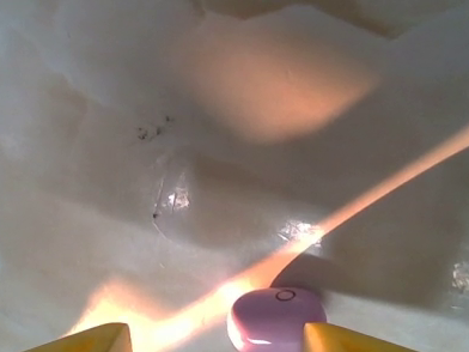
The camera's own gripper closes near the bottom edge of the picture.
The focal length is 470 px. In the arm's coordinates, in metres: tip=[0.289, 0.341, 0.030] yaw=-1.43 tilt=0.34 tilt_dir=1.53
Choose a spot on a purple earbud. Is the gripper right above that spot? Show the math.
Purple earbud: pixel (276, 323)
Spot straight below the gripper: (230, 316)
Error right in the image ≈ 0.010 m
Error up in the image ≈ 0.001 m
Image right, in the arm's axes = (cos(yaw), sin(yaw)) = (cos(-1.43), sin(-1.43)) = (0.140, -0.990)
Image up, in the arm's axes = (-sin(yaw), cos(yaw)) = (0.990, 0.140)
Move = error right · image right + error up · image up = 0.010 · (0.140, -0.990) + 0.001 · (0.990, 0.140) = (0.002, -0.010) m
Target = tip + move = (0.289, 0.341) + (0.002, -0.010) = (0.291, 0.331) m
Length of the move = √(0.002² + (-0.010)²) = 0.010 m
Lined up (within 0.02 m)? 0.010 < 0.02, so yes
